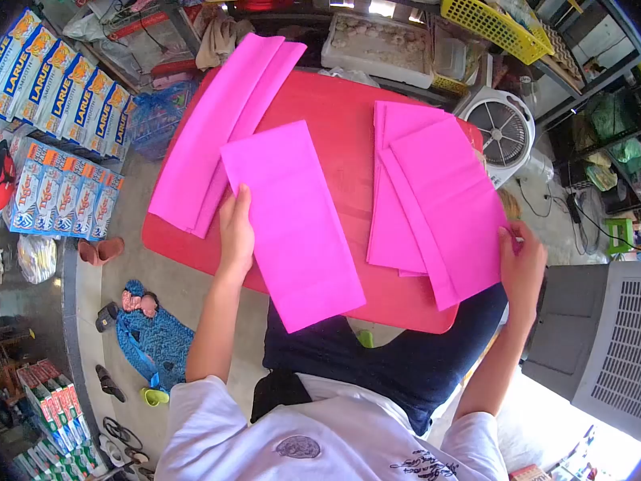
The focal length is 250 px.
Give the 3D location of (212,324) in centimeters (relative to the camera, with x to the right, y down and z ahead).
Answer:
(-16.5, 12.7, 33.4)

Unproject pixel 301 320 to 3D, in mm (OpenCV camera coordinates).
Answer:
(-30, 124, 369)

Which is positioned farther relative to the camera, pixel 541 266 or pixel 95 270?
pixel 95 270

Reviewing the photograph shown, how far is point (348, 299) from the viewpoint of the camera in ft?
1.238

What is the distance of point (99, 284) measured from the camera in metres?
0.833

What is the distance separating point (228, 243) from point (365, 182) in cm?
25.6

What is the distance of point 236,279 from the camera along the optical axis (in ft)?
1.129

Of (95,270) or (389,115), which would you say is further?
(95,270)

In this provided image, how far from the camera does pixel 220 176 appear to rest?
1.304 feet

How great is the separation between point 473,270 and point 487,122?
2.408 feet

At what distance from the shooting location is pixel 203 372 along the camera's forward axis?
33.3 cm

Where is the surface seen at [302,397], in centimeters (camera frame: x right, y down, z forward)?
(-3.7, 32.6, 43.6)

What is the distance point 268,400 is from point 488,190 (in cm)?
59.1

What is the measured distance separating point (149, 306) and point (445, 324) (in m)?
1.057

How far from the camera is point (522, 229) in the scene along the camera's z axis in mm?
274

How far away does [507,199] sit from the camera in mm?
842

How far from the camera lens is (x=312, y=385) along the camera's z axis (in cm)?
44.0

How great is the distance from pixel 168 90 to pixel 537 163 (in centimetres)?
168.4

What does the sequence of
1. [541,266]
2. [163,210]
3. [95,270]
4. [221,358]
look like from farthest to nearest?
[95,270] > [163,210] > [221,358] > [541,266]

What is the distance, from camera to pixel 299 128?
0.352 meters

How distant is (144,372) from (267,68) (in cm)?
123.6

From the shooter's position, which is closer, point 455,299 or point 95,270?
point 455,299

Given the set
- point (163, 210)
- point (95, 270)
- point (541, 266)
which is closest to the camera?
point (541, 266)
